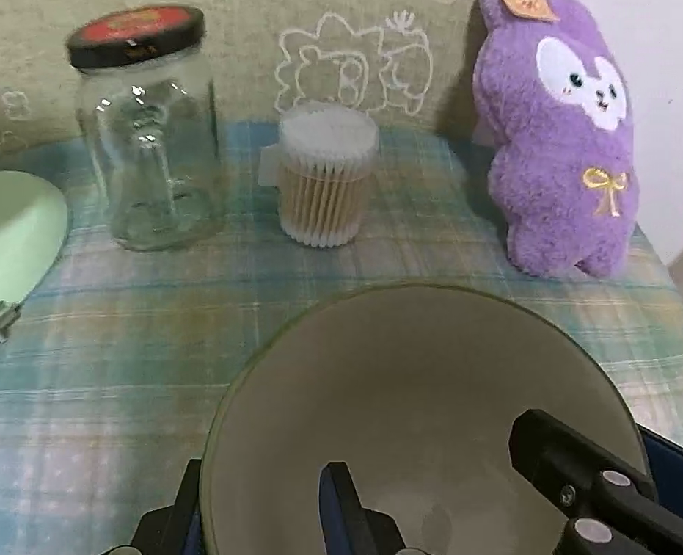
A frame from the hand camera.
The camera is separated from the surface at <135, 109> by 0.189 metres.
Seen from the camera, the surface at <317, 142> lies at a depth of 0.240 metres.
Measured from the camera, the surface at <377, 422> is 0.139 metres away.
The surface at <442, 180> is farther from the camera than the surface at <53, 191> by 0.073 metres.
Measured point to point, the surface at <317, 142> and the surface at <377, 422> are 0.158 metres apart.
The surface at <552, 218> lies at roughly 0.276 metres from the camera.
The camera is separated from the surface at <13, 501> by 0.152 metres.
